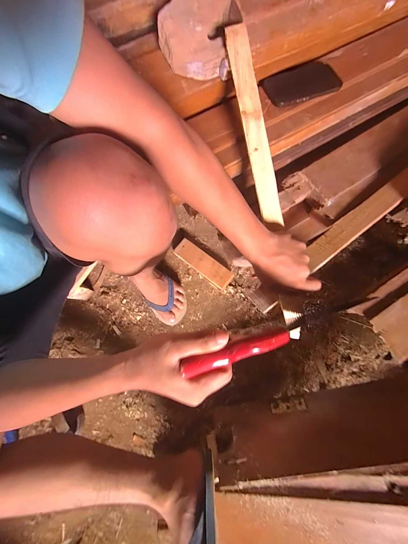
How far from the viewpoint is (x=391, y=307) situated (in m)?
0.435

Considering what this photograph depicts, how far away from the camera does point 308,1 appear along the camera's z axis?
1.132ft

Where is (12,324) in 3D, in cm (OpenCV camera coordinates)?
(-36.2, 10.0, 38.9)

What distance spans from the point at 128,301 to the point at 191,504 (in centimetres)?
47.7

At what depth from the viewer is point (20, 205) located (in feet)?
0.835

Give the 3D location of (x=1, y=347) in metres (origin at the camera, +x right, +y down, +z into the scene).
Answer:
(-0.358, 0.133, 0.365)

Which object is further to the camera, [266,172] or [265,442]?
[265,442]

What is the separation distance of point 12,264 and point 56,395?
170 mm

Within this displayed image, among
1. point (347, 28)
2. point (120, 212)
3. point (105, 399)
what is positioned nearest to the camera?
point (120, 212)

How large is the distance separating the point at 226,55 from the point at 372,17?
32.7cm

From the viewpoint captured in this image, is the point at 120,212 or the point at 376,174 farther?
the point at 376,174

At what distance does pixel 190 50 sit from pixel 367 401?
2.431 ft

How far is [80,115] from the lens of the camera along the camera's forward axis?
173 mm

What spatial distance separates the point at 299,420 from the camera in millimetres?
443

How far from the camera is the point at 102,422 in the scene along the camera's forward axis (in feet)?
1.823

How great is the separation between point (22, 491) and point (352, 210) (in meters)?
0.759

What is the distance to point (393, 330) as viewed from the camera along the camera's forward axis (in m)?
0.415

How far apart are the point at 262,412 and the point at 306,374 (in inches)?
7.59

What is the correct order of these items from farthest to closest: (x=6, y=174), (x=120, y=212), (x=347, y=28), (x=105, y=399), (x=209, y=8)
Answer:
(x=105, y=399)
(x=347, y=28)
(x=209, y=8)
(x=6, y=174)
(x=120, y=212)

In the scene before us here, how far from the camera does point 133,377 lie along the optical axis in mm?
210

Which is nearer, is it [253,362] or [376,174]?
[376,174]

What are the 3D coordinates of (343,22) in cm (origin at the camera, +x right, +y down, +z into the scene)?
(25.3, -45.4, 37.6)

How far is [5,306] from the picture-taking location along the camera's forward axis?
39.4 cm
